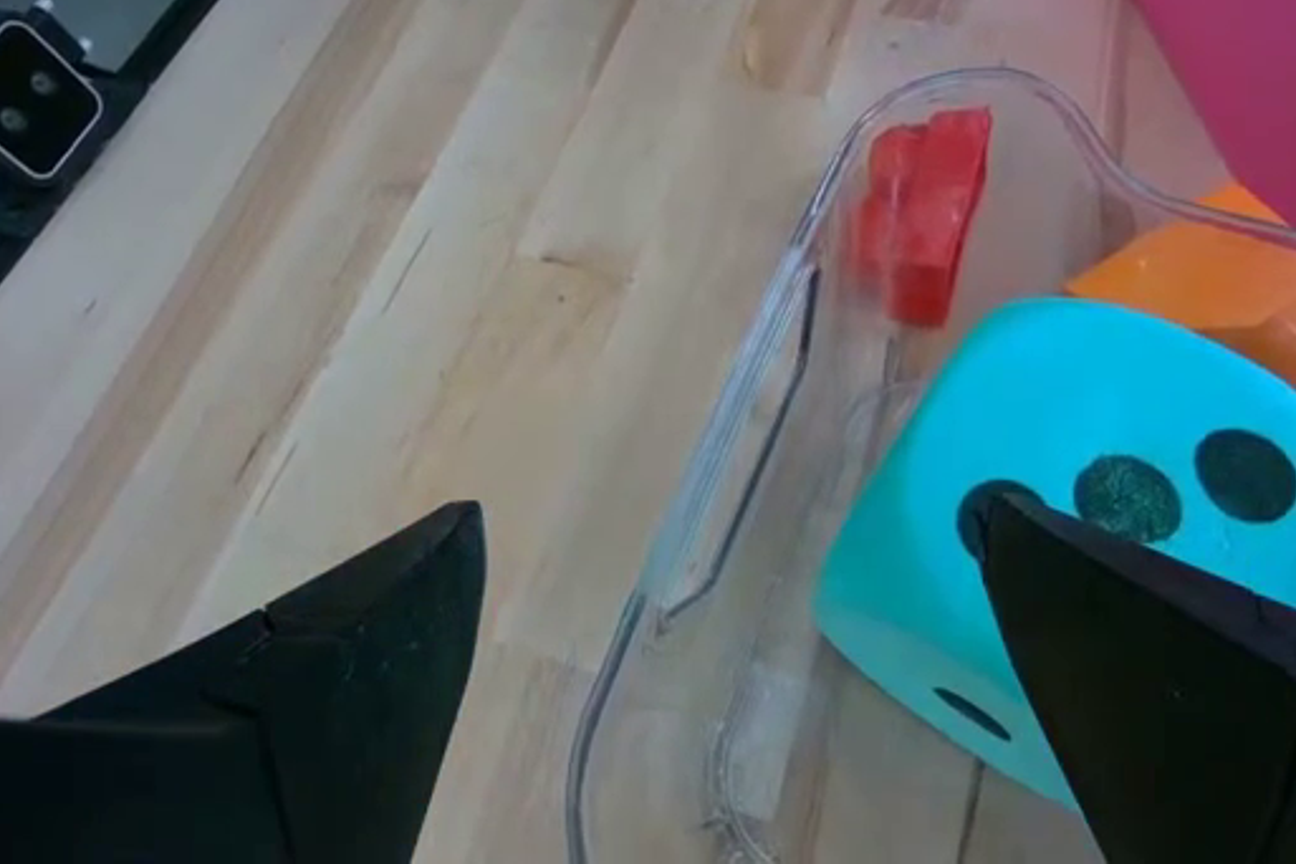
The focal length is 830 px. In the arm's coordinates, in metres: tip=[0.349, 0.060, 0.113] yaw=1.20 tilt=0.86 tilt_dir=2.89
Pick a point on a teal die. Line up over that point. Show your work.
Teal die: pixel (1092, 410)
Spot straight below the gripper: (781, 694)
Offset right in the image ≈ 0.061 m
Offset up in the image ≈ 0.036 m
Image right, in the arm's axes = (cos(yaw), sin(yaw)) = (cos(1.20), sin(1.20)) = (0.362, 0.932)
Image up, in the arm's axes = (-sin(yaw), cos(yaw)) = (-0.932, 0.362)
Move = offset right × image right + offset up × image up = 0.061 × (0.362, 0.932) + 0.036 × (-0.932, 0.362) = (-0.011, 0.070) m
Goal = tip + move = (0.349, 0.060) + (-0.011, 0.070) = (0.338, 0.130) m
Distance to move = √((-0.011)² + 0.070²) = 0.071 m
Lined up before the move (within 0.02 m)? 0.071 ≥ 0.02, so no
